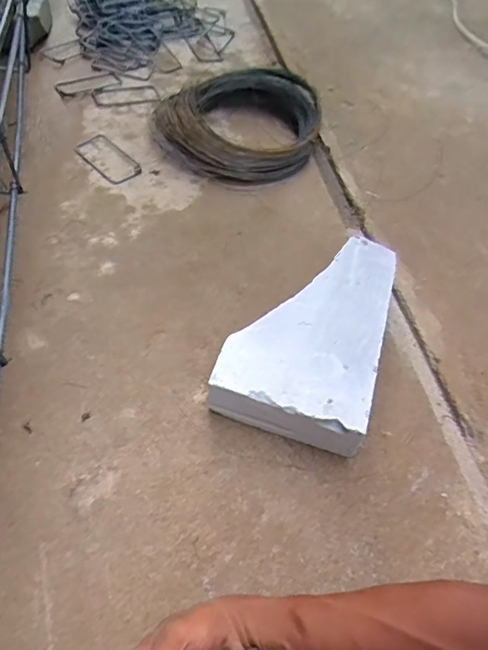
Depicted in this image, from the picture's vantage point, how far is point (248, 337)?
648mm

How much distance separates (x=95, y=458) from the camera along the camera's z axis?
605mm

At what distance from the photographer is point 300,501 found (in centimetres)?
59.8

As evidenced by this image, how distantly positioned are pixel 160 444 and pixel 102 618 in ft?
0.644

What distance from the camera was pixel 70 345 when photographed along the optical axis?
0.702 metres

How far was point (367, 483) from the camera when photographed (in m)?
0.616

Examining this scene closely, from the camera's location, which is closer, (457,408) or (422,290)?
(457,408)

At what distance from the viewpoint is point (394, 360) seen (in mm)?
748

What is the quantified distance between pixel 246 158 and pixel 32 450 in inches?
26.65

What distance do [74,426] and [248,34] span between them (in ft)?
4.277

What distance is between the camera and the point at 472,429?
0.683 metres

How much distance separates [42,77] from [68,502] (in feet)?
3.611

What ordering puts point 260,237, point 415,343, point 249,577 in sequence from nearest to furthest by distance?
point 249,577 < point 415,343 < point 260,237

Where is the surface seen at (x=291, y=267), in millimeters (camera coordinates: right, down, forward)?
(84, -102, 862)

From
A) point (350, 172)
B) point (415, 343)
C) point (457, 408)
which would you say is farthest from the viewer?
point (350, 172)

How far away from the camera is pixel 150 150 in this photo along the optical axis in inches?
40.15

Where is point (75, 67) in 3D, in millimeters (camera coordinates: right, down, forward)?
(-435, -665, 1251)

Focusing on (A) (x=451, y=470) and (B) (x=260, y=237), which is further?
(B) (x=260, y=237)

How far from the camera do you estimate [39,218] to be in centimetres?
87.6

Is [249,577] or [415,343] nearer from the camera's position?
[249,577]

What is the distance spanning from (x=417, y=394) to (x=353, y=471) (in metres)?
0.173

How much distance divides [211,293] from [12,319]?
30.5 cm

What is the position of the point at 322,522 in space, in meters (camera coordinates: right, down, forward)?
(0.094, 0.237, 0.583)
